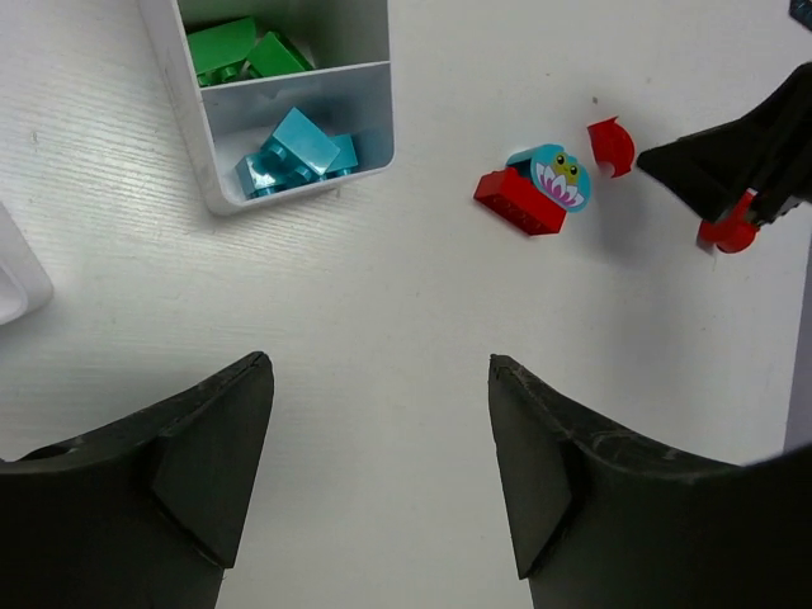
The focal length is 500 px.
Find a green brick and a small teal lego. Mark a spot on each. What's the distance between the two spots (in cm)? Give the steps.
Green brick: at (274, 57), depth ≈ 26.2 cm
Small teal lego: at (297, 146), depth ≈ 24.8 cm
Gap across the image ≈ 5.5 cm
Depth gap = 26.2 - 24.8 = 1.4 cm
Straight-line distance = √(gap across the image² + depth gap²) = √(5.5² + 1.4²) = 5.7 cm
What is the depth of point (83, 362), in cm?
27.0
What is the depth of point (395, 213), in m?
0.348
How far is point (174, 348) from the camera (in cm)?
29.0
